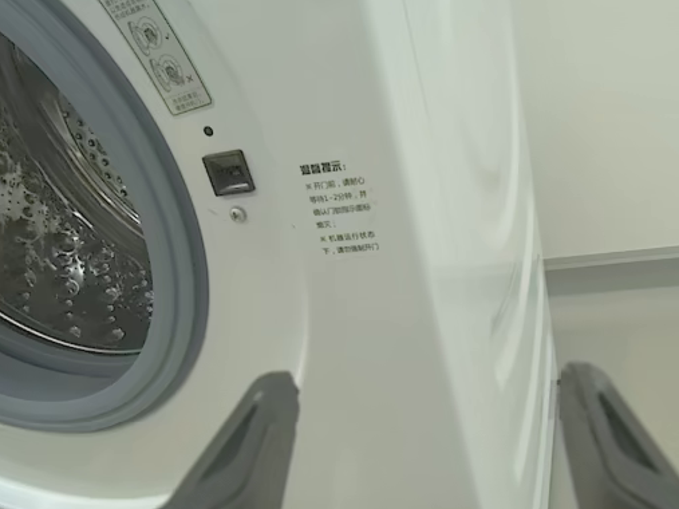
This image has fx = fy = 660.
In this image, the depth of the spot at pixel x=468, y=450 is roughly 14.5 inches.
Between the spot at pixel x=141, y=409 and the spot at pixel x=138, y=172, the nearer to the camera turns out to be the spot at pixel x=138, y=172.
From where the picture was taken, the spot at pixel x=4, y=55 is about 22.8 inches away.
